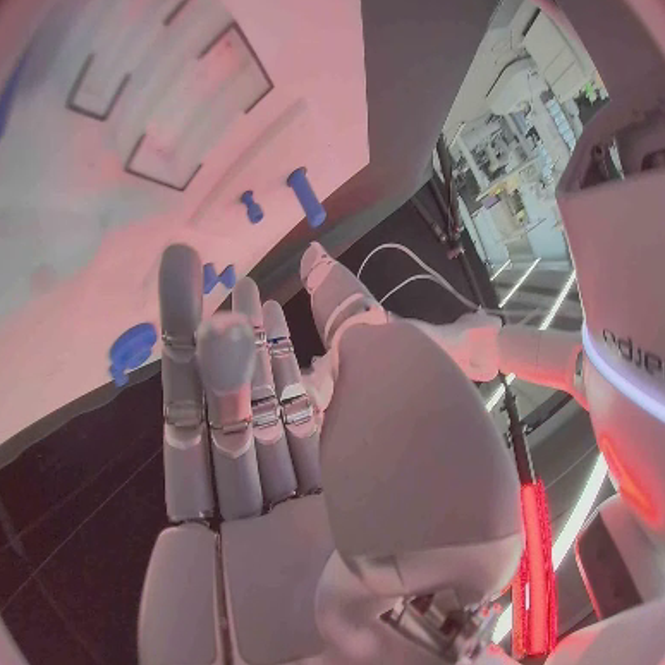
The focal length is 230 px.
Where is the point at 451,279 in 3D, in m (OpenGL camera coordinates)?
(0.372, 0.139, -0.667)

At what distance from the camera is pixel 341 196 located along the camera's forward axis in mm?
326

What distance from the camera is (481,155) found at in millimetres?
2486

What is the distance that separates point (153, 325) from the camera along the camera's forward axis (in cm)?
22.5

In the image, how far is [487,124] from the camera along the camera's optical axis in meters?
2.278

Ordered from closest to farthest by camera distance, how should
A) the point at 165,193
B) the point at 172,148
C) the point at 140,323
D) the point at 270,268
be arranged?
the point at 172,148, the point at 165,193, the point at 140,323, the point at 270,268

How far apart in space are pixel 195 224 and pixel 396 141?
0.258 metres

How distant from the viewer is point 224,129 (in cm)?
9.4

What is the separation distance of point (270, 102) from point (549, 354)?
1.638 feet

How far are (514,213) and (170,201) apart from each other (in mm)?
3661

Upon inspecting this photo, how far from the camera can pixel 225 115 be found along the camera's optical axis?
8.8 cm

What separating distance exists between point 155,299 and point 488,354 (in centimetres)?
55.8

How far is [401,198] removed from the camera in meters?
0.576

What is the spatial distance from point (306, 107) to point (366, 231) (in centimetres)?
56.5

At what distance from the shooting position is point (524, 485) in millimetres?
437

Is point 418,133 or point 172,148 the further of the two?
point 418,133

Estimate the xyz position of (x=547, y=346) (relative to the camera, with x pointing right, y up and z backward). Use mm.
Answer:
(400, -12, -319)

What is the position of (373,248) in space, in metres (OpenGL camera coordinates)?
(0.126, 0.209, -0.693)

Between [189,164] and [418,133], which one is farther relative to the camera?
[418,133]

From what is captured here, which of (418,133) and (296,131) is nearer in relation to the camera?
(296,131)

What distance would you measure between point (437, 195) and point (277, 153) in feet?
2.350

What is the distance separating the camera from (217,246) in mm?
206

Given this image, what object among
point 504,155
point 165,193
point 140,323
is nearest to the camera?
point 165,193
